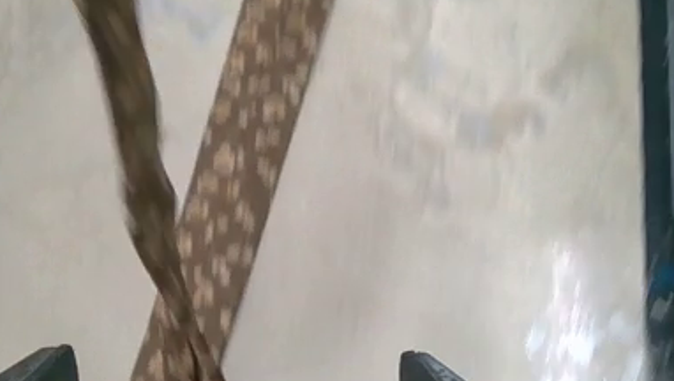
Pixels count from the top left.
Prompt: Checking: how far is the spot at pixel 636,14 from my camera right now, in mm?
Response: 452 mm from the camera.

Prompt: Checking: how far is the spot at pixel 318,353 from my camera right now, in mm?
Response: 363 mm from the camera.

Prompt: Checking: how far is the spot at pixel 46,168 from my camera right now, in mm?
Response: 401 mm from the camera.

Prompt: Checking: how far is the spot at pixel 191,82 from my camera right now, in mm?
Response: 426 mm from the camera.

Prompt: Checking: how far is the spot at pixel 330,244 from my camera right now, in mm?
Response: 387 mm from the camera.

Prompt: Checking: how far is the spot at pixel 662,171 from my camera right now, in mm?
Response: 410 mm from the camera.

